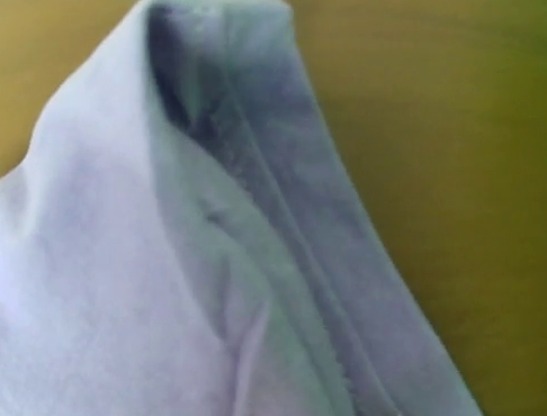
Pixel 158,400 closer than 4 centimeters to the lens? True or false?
False.

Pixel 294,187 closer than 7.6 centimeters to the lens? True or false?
False.

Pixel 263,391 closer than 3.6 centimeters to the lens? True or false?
False.

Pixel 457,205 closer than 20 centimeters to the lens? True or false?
True.

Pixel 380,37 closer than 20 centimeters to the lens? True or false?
True.

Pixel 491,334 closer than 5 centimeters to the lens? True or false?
False.

